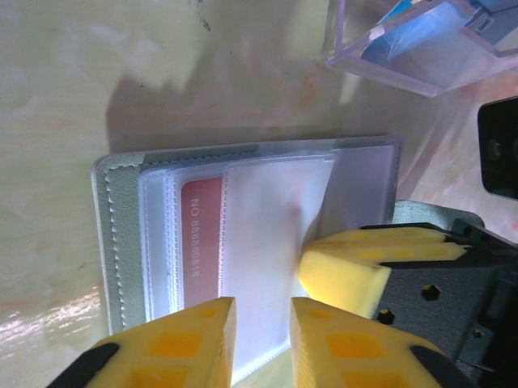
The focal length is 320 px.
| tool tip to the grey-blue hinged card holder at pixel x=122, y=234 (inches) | 2 |
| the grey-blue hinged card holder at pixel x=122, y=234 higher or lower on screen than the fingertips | higher |
